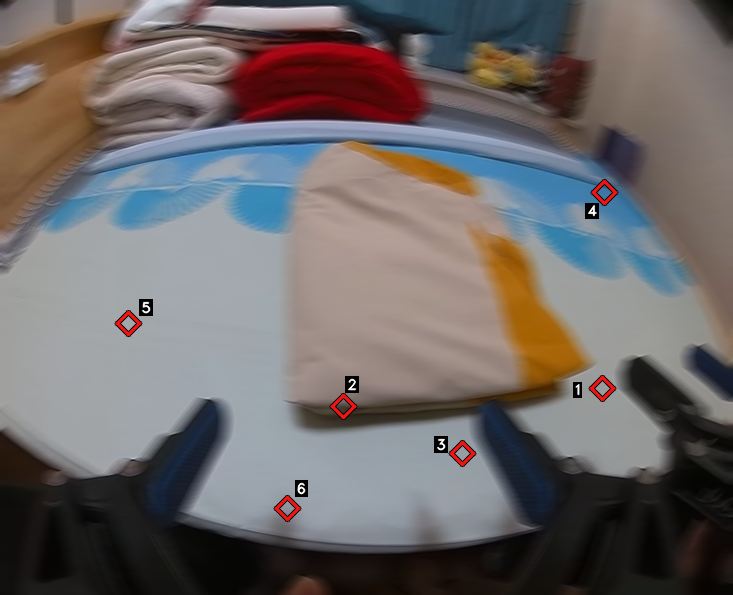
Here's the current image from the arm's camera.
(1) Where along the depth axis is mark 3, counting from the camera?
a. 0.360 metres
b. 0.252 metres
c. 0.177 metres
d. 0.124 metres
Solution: b
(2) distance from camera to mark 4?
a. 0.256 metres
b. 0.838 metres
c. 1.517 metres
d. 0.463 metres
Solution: b
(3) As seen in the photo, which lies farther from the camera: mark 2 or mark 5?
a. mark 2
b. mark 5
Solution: b
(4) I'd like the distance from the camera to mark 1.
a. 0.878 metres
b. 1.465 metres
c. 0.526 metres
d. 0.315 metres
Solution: d
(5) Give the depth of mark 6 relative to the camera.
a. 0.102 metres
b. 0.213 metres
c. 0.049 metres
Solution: b
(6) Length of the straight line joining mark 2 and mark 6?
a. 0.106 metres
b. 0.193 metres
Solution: a
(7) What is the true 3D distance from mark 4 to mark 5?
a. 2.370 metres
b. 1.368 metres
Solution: b
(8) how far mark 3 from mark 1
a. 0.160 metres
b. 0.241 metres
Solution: b
